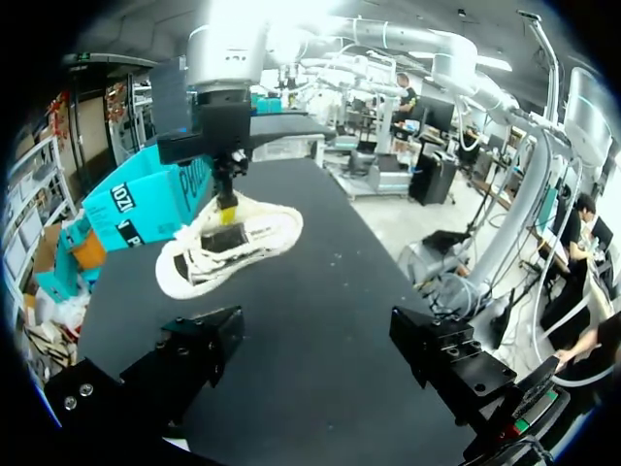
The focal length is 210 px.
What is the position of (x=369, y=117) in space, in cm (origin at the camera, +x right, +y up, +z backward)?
(101.7, 231.3, -335.6)

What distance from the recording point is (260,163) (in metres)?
0.735

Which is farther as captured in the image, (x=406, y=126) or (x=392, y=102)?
(x=406, y=126)

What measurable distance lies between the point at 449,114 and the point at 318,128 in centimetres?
138.9

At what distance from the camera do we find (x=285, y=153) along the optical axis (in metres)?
2.824

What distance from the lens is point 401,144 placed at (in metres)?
2.261

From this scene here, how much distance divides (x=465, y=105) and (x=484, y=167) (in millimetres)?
1821

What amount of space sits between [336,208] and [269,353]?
0.375m

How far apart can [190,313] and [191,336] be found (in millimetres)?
259

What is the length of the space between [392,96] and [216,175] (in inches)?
77.32

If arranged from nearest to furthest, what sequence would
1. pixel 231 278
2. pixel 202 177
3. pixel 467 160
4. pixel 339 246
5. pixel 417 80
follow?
pixel 231 278, pixel 339 246, pixel 202 177, pixel 467 160, pixel 417 80

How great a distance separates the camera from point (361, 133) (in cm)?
334.5

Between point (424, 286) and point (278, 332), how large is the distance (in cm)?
98.6

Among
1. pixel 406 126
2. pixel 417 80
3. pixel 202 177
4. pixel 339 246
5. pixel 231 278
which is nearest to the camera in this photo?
pixel 231 278

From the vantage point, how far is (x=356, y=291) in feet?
1.054

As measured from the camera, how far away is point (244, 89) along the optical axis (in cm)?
17.4

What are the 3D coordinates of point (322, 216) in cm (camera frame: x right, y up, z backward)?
(1.5, 5.0, -47.4)

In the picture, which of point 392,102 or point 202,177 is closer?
point 202,177

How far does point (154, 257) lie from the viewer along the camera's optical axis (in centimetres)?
33.7

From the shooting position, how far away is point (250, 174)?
2.142 feet

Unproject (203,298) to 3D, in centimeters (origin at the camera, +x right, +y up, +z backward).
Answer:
(-18.2, -9.7, -28.6)

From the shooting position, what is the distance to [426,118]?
172.6 centimetres

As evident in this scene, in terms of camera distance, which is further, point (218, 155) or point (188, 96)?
point (188, 96)
